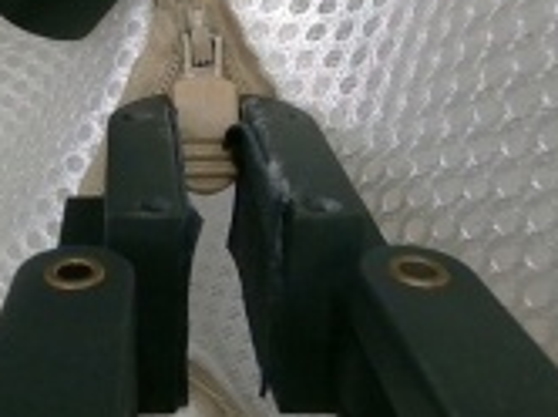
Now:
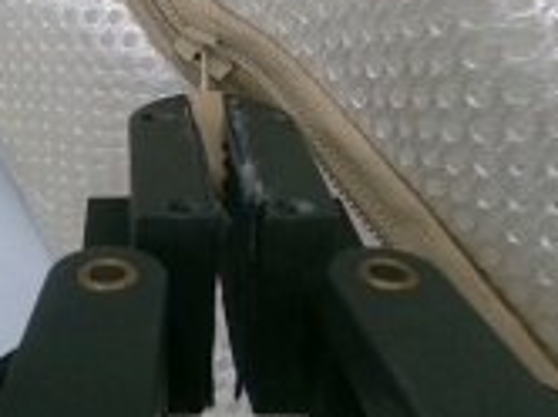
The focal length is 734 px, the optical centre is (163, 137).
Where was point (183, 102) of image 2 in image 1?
moved
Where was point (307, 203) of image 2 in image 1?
on the gripper
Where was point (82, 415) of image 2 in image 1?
on the gripper
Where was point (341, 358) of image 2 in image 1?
on the gripper
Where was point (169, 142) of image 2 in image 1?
on the gripper
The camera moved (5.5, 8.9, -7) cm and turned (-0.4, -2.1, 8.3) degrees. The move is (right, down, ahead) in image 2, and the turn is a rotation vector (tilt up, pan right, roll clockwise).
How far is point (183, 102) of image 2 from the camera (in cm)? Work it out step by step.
Match in image 1: it moved, so can't triangulate
Depth ≈ 10.9 cm
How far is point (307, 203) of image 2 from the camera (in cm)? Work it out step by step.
Match in image 1: it moves with the camera, so can't triangulate
Depth ≈ 7.8 cm
